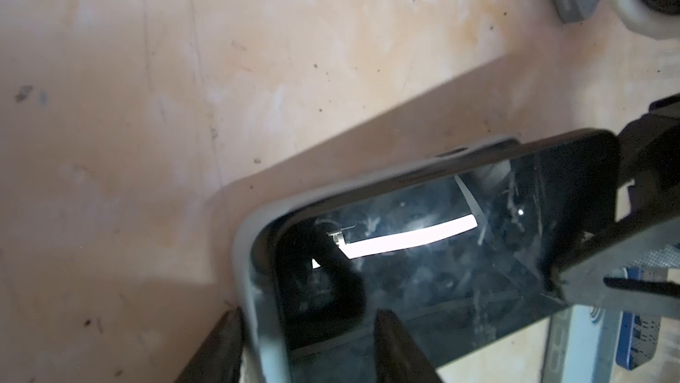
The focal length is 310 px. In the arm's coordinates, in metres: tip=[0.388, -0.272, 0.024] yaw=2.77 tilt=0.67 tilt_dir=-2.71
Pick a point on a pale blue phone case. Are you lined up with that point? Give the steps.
Pale blue phone case: pixel (252, 290)
Spot straight below the gripper: (307, 332)
Error right in the image ~ -0.017 m
Error up in the image ~ 0.015 m
Image right, in the arm's axes = (cos(yaw), sin(yaw)) = (cos(2.77), sin(2.77)) = (-0.932, 0.363)
Image up, in the arm's axes = (-sin(yaw), cos(yaw)) = (-0.363, -0.932)
Move = error right * image right + error up * image up = -0.017 * (-0.932, 0.363) + 0.015 * (-0.363, -0.932) = (0.010, -0.020) m
Target = tip + move = (0.388, -0.272) + (0.010, -0.020) = (0.398, -0.292) m
Length of the move = sqrt(0.010**2 + (-0.020)**2) = 0.022 m
Lined up (within 0.02 m)? 0.022 >= 0.02, so no
